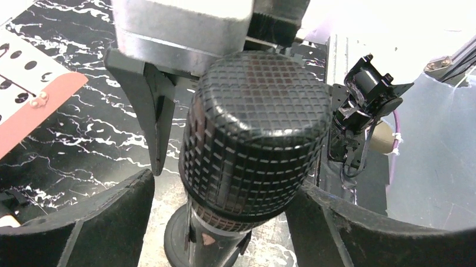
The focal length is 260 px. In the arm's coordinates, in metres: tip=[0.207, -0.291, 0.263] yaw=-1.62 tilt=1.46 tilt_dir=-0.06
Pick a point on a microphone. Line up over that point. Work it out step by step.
Microphone: pixel (259, 115)
Where the gripper would land: (216, 174)
Error right in the image ≈ 0.000 m
Error up in the image ≈ -0.027 m (measured in the arm's xy plane; from this camera angle, the point appears above the landing spot)
Image right, in the arm's axes = (cos(yaw), sin(yaw)) = (cos(-1.62), sin(-1.62)) = (-0.049, -0.999)
Image up, in the arm's axes = (-sin(yaw), cos(yaw)) = (0.999, -0.049)
Move = error right × image right + error up × image up = 0.000 × (-0.049, -0.999) + (-0.027) × (0.999, -0.049) = (-0.027, 0.001) m
Target = tip + move = (0.207, -0.291) + (-0.027, 0.001) = (0.180, -0.290) m
Length of the move = √((-0.027)² + 0.001²) = 0.027 m
Lined up before the move (within 0.02 m)? 0.027 ≥ 0.02, so no
